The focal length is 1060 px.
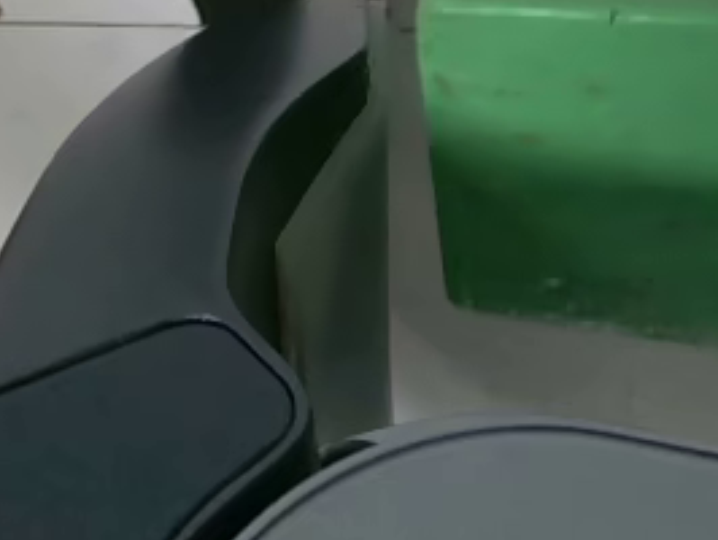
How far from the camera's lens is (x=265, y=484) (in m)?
0.068

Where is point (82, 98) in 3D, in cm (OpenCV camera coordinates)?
(-4.3, -2.7, 16.3)

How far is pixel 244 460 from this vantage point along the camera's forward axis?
0.068 m

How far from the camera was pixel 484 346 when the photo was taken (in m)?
0.171

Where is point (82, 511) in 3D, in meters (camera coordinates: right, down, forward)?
(-0.017, 0.015, 0.067)

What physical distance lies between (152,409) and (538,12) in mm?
43

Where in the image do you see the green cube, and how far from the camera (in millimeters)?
[662, 71], 83 millimeters

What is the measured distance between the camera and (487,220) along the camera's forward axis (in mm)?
100

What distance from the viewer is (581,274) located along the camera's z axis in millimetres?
100

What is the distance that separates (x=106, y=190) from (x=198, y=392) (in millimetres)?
25

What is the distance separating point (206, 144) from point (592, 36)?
0.112ft

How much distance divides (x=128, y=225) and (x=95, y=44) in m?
0.078

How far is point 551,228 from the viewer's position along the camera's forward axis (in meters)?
0.098

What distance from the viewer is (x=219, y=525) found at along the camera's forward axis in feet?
0.218

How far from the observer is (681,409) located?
167 millimetres
